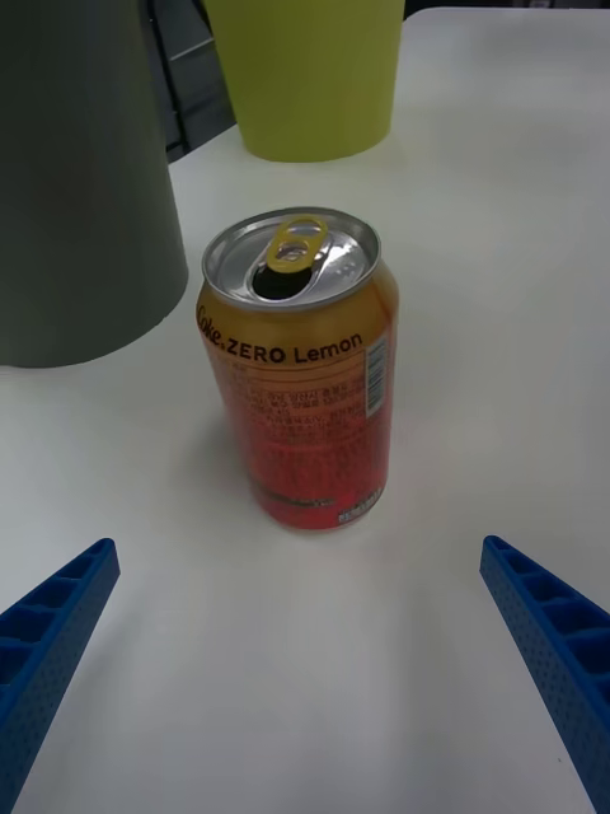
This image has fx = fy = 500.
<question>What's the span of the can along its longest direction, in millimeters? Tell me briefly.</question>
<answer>The estimated length of the can is 128 millimetres.</answer>
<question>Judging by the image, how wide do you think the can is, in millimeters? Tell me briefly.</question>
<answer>The span of the can from edge to edge is 61 millimetres.</answer>
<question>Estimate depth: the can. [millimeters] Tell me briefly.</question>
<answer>The can is at a depth of 149 millimetres.</answer>
